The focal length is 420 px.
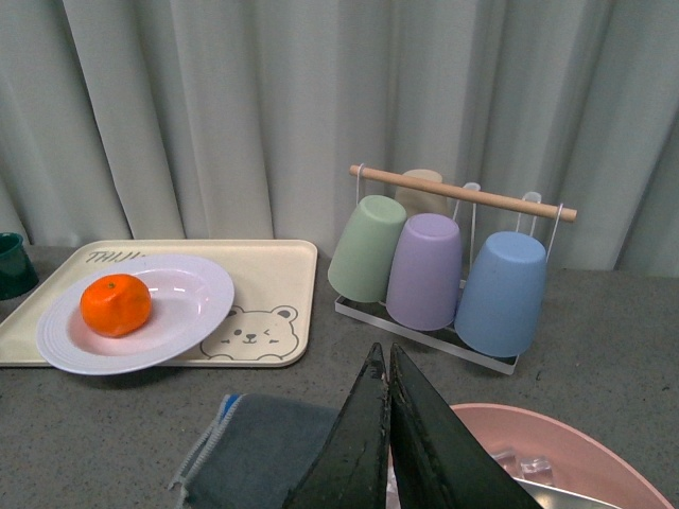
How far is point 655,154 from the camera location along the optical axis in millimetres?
547

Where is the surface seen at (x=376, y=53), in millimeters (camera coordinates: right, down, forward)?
(45, -255, 518)

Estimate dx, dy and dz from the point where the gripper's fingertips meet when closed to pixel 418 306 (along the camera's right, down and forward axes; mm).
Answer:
(71, 25, 326)

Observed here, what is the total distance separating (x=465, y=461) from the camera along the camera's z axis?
0.213ft

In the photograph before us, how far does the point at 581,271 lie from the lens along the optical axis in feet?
2.079

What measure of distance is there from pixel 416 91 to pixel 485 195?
194 mm

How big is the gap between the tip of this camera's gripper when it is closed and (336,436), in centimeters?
3.2

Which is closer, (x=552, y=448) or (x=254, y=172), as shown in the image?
(x=552, y=448)

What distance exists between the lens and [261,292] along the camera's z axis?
58.2cm

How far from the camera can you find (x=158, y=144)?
1.940ft

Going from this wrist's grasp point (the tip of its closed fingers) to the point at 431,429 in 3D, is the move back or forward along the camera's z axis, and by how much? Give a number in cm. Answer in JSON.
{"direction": "back", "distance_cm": 2.9}

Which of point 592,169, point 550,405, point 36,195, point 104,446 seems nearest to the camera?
point 104,446

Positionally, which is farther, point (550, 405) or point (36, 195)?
point (36, 195)

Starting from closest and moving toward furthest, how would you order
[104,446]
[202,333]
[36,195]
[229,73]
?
[104,446] → [202,333] → [229,73] → [36,195]

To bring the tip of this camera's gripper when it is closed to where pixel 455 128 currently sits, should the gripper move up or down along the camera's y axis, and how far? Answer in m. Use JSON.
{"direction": "up", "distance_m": 0.193}

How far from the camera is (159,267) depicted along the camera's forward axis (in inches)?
22.88

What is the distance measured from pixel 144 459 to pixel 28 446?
4.44 inches

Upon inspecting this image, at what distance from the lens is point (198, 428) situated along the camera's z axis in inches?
15.70

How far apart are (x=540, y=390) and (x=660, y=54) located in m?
0.420

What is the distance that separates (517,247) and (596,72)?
1.115ft

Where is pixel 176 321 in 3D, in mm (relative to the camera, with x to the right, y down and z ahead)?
(-204, 78, 526)

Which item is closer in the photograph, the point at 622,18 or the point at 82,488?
the point at 82,488

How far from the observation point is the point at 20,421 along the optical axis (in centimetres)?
40.7

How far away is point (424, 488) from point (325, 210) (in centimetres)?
57.2

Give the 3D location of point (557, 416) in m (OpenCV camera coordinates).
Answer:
(0.213, 0.153, 0.411)

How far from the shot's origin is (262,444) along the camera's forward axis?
0.363 m

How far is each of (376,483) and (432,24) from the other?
55.3 centimetres
